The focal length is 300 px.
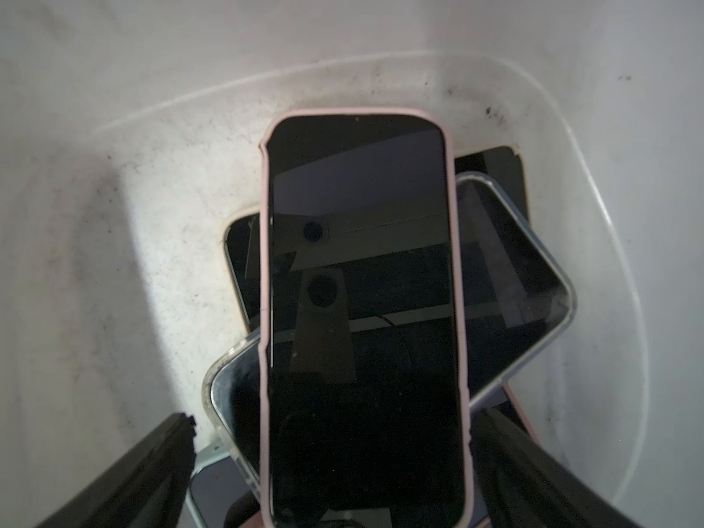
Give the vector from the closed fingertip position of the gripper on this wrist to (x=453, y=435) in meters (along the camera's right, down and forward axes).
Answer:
(0.043, 0.008, 0.015)

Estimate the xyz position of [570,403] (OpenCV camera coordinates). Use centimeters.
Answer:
(13.0, 7.8, 18.8)

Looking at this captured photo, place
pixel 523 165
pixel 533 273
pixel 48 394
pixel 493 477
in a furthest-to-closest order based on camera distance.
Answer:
pixel 523 165, pixel 533 273, pixel 48 394, pixel 493 477

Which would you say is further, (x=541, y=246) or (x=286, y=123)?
(x=541, y=246)

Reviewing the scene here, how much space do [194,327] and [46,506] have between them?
0.248 feet

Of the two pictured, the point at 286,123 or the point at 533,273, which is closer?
the point at 286,123

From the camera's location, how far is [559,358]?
0.617ft

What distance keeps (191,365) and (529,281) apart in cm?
16.6

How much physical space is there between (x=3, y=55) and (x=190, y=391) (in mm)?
142

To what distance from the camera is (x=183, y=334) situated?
13.7 centimetres

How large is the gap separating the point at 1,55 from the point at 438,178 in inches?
6.48

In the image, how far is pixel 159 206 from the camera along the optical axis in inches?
4.97

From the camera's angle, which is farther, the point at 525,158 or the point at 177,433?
the point at 525,158

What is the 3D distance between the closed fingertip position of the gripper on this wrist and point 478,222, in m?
0.105

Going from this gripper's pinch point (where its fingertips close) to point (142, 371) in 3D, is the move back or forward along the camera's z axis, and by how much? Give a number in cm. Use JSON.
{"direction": "forward", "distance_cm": 3.9}

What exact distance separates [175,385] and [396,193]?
0.440ft

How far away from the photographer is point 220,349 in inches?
5.61

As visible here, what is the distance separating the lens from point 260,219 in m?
0.119

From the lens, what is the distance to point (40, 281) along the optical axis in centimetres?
10.5

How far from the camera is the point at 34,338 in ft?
0.336

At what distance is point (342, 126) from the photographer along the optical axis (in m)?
0.126

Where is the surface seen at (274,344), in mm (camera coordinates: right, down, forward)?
(-29, 28, 109)

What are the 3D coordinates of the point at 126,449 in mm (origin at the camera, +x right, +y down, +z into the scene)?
(-108, 82, 134)

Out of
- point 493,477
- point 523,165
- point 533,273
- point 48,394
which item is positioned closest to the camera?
point 493,477

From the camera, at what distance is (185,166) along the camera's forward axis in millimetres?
127

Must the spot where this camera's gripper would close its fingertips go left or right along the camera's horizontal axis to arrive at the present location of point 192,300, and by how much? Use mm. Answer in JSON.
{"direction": "left", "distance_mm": 70}
